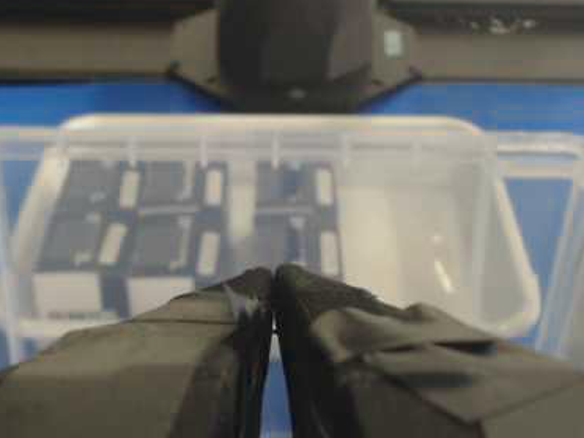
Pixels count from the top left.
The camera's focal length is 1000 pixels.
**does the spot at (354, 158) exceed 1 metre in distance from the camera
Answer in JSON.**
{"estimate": false}

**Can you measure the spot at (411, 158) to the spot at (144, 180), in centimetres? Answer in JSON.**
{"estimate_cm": 12.4}

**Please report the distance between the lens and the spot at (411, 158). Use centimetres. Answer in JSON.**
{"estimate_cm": 46.0}

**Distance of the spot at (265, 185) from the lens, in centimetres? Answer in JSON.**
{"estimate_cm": 47.0}

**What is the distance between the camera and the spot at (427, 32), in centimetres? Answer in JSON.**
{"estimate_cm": 98.5}

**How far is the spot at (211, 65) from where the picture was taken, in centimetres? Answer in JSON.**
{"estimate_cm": 84.9}

